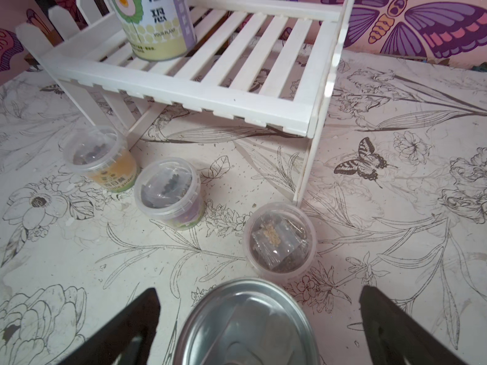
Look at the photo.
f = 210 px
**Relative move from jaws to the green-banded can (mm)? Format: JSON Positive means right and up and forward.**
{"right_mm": -9, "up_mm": -29, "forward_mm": 6}

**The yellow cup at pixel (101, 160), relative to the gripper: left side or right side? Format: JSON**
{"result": "left"}

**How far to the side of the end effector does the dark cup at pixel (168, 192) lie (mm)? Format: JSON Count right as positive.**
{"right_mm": -103}

